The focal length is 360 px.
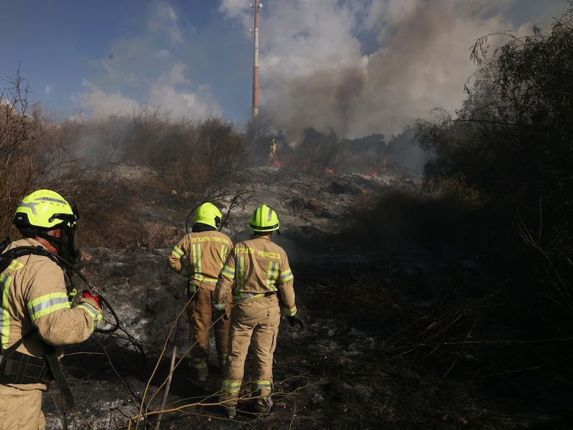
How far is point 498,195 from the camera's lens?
334 inches

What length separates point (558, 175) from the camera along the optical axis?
21.2 feet

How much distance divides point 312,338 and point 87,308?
152 inches

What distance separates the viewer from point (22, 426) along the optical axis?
5.70 ft

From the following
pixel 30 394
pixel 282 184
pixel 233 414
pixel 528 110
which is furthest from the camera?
pixel 282 184

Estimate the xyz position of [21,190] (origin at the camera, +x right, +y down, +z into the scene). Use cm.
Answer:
(-393, -37, 532)

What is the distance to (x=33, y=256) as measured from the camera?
1707 millimetres

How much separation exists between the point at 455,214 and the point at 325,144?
1292 cm

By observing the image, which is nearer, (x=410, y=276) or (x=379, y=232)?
(x=410, y=276)

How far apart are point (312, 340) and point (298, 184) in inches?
368

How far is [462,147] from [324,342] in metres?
7.76

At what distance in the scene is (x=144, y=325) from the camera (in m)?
5.10

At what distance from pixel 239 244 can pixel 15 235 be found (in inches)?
166

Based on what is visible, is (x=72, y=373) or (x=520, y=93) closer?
(x=72, y=373)

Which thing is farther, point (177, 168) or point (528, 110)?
point (177, 168)

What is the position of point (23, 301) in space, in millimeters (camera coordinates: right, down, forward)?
(-1220, 400, 1662)

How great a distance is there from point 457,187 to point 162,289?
951cm

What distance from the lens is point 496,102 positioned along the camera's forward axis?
7.29 metres

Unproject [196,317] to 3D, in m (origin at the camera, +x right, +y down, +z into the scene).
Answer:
(-0.94, 1.07, 3.76)

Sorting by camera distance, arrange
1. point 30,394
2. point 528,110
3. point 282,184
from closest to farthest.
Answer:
point 30,394 < point 528,110 < point 282,184

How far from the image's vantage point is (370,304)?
238 inches

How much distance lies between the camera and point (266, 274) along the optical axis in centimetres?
322

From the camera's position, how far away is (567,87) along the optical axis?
6195mm
